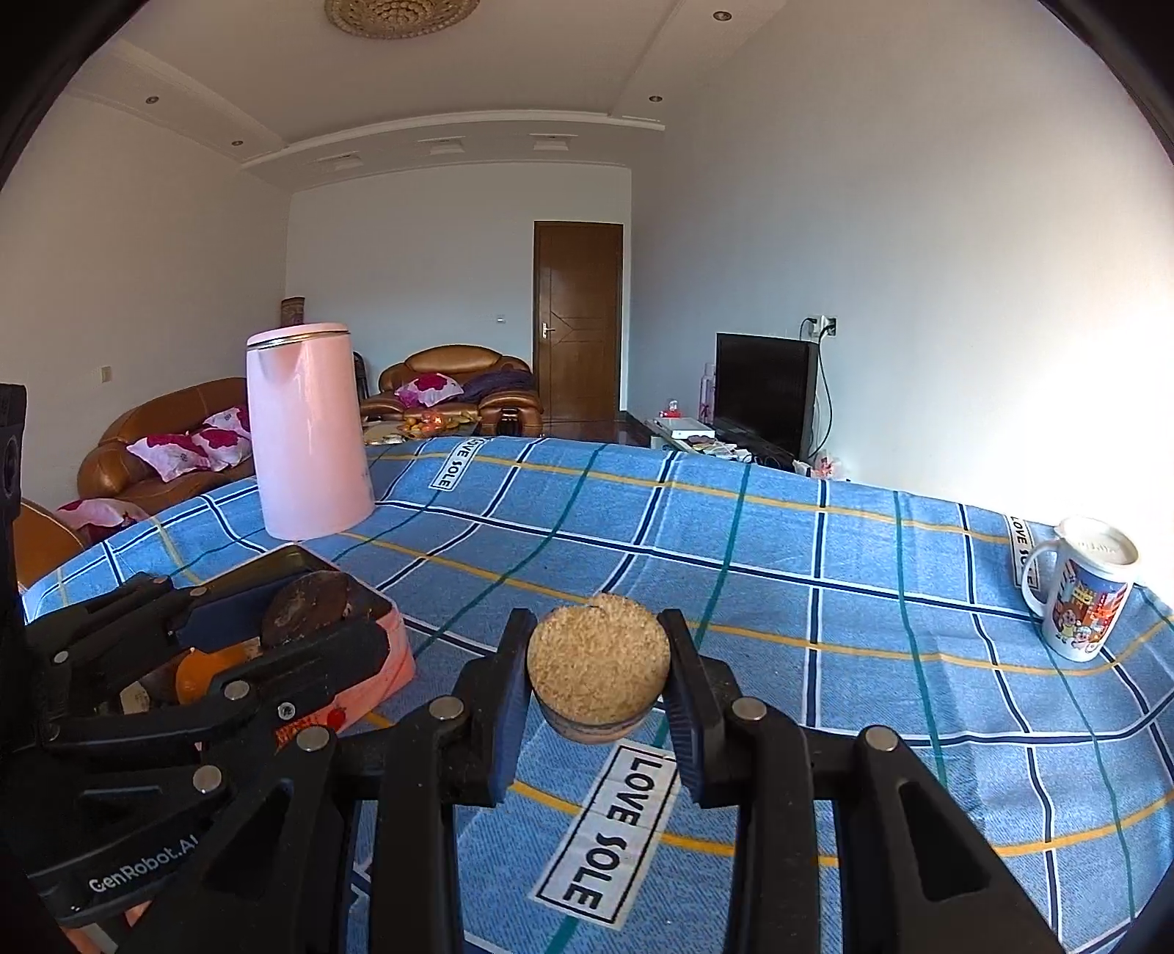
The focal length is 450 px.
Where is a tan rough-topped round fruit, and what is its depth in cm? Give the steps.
Position in the image: (599, 657)
Opposite edges: (532, 683), (667, 641)
Size in pixels = sqrt((667 - 532)**2 + (683 - 641)**2) = 141 px
Actual size ~ 3.3 cm
Depth = focal length * actual size / size in pixels = 450 * 3.3 / 141 = 10.5 cm
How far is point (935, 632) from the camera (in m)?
0.262
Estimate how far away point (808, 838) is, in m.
0.046
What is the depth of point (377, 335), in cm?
380.9
